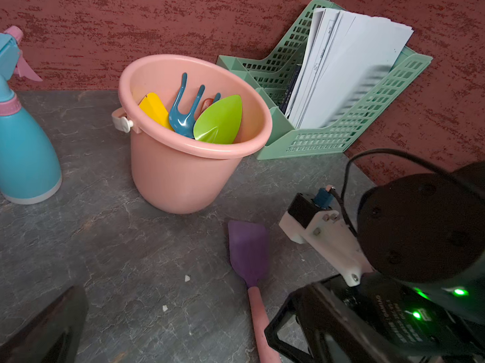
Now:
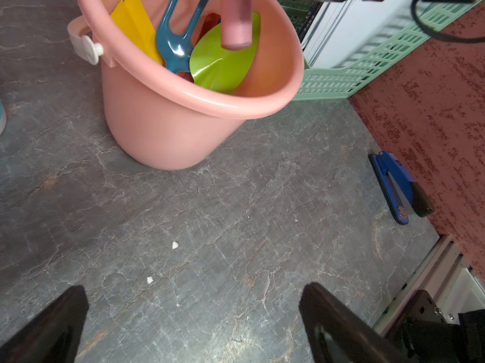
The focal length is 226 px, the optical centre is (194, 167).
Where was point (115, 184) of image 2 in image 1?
[138, 227]
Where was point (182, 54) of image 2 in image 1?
[187, 126]
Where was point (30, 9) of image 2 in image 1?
[83, 109]
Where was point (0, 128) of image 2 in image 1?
[57, 186]
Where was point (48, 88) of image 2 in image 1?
[92, 158]
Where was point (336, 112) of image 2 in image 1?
[333, 164]
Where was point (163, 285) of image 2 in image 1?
[177, 313]
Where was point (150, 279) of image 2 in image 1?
[165, 308]
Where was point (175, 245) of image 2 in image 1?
[187, 279]
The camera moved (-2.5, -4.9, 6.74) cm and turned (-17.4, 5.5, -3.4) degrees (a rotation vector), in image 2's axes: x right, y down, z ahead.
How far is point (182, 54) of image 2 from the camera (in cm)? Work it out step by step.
Same point in image 1: (187, 126)
Lens distortion: small, but non-square pixels can throw off triangulation
Estimated depth ~ 29.2 cm
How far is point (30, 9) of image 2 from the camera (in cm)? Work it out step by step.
Same point in image 1: (83, 109)
Lens distortion: small, but non-square pixels can throw off triangulation
Estimated depth ~ 35.2 cm
